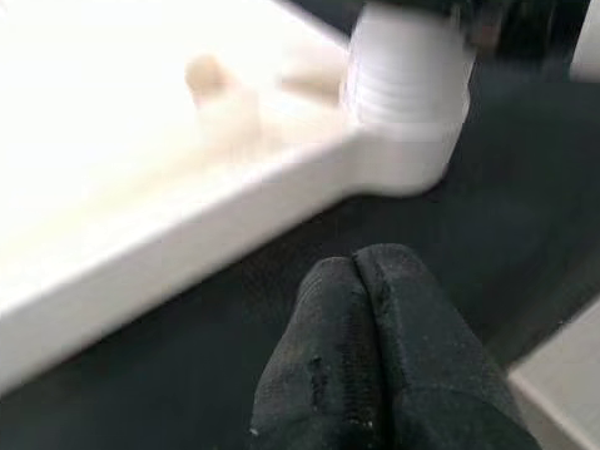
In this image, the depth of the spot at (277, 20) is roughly 24.0 centimetres.
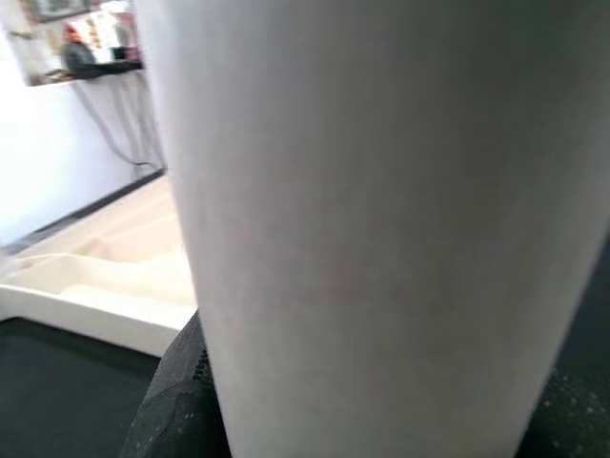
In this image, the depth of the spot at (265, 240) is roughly 4.7 centimetres.
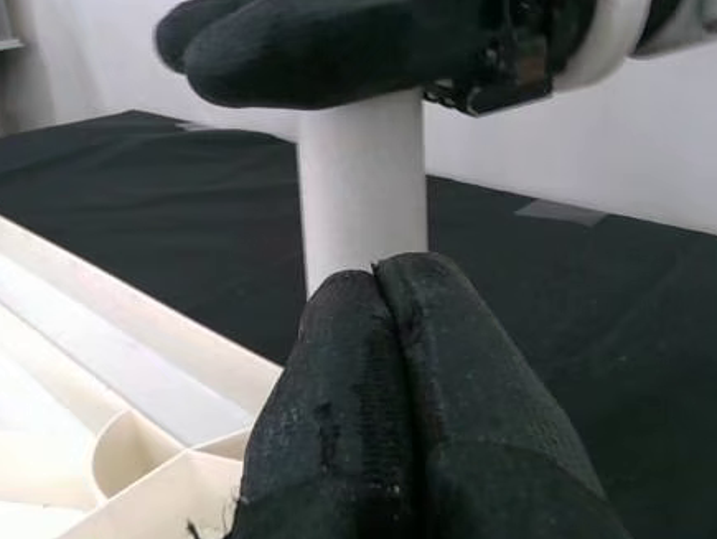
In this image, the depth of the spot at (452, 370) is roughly 6.8 centimetres.
